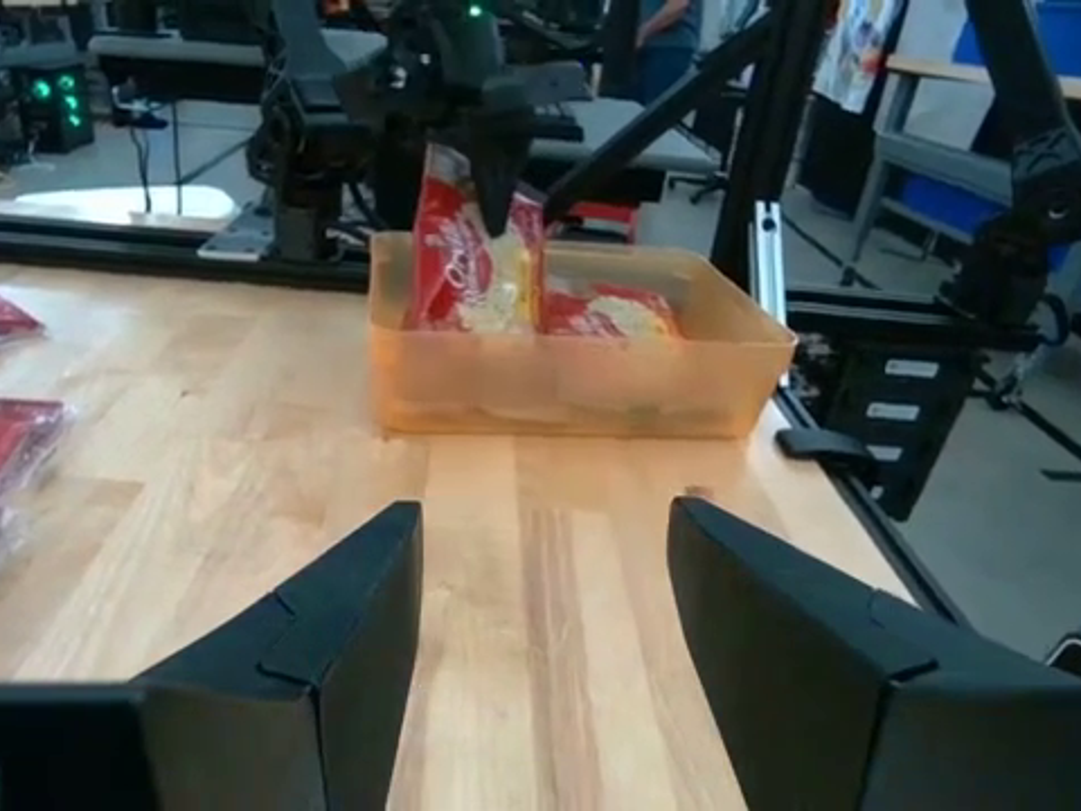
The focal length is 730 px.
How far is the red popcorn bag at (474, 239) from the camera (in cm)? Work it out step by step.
True size: about 8.1 cm
Edge pixels: (412, 235), (543, 245)
Size in the image = sqrt((543 - 412)^2 + (245 - 235)^2) = 131 px
Distance from the camera = focal length * true size / size in the image = 730 * 8.1 / 131 = 45.1 cm
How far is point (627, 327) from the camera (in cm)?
46.3
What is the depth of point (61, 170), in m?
3.844
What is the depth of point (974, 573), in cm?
168.9
